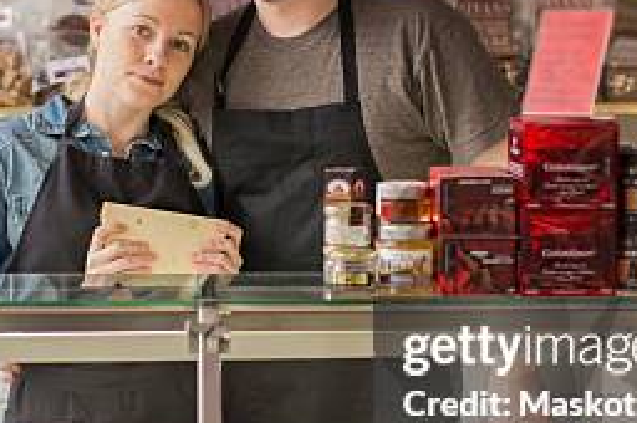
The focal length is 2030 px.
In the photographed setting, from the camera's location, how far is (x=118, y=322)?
2370 millimetres

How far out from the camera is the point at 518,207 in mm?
2418

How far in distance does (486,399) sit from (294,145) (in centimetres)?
92

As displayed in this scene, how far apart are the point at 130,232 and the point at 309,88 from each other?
0.61m

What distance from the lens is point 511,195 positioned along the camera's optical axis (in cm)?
242

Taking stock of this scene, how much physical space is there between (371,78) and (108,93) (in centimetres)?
43

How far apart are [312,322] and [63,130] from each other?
0.94m

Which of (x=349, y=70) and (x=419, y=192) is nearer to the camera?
(x=419, y=192)

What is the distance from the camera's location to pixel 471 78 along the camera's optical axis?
10.7ft

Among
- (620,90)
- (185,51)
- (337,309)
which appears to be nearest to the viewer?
(337,309)

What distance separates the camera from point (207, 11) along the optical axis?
127 inches

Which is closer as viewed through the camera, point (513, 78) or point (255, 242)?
point (255, 242)

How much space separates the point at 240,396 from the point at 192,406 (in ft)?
0.21

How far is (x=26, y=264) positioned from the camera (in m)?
3.15

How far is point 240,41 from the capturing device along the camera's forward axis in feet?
10.9

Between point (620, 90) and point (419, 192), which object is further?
point (620, 90)

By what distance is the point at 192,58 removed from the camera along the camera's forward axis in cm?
320

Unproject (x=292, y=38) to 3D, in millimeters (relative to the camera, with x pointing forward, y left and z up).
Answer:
(3298, 43, 281)

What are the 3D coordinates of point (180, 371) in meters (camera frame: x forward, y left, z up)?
(2.56, 0.17, -0.20)

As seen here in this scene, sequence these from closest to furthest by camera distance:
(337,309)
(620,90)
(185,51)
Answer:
(337,309)
(185,51)
(620,90)

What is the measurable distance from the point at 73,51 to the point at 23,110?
0.20m

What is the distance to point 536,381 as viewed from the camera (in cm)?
244

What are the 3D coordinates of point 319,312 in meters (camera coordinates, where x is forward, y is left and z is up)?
(2.38, 0.00, -0.12)
